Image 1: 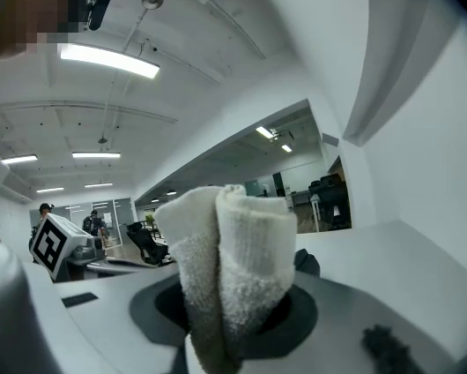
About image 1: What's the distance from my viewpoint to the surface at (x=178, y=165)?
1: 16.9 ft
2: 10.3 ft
2
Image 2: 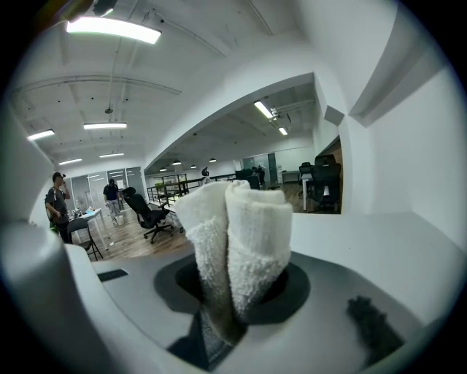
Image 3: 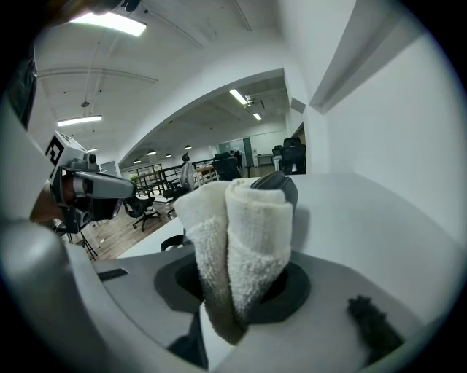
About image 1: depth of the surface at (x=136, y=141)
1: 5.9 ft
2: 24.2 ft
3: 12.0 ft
3
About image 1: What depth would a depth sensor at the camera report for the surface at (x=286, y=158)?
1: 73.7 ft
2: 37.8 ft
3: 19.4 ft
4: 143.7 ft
3
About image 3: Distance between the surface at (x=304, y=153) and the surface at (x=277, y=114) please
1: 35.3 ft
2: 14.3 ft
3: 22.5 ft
2
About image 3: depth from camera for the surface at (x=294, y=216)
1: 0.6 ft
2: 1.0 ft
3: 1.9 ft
2
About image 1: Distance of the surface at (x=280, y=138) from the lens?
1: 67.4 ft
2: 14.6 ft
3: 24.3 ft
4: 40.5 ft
2
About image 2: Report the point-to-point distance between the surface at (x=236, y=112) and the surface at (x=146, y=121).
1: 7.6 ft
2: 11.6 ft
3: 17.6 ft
2
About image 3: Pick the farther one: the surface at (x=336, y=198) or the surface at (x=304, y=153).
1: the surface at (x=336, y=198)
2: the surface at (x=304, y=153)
2
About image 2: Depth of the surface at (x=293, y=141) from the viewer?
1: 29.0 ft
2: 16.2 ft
2
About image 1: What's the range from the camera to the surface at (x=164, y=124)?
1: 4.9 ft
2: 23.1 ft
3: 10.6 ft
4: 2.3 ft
3
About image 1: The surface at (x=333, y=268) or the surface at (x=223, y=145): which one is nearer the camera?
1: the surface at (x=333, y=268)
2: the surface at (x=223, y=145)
1
